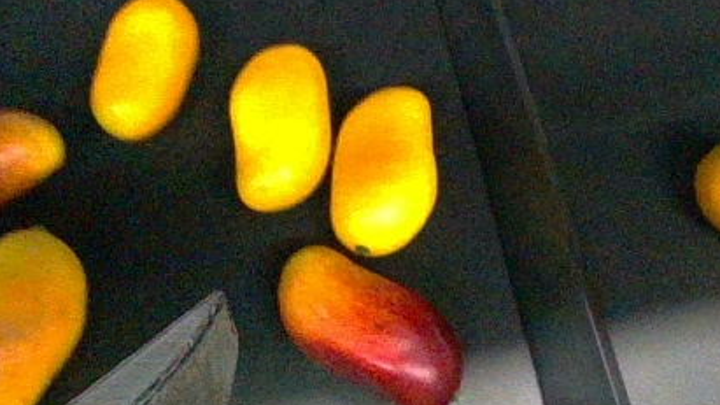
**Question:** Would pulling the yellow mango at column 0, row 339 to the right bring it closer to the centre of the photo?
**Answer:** yes

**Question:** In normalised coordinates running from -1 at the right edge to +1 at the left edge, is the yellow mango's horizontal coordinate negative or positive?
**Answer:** positive

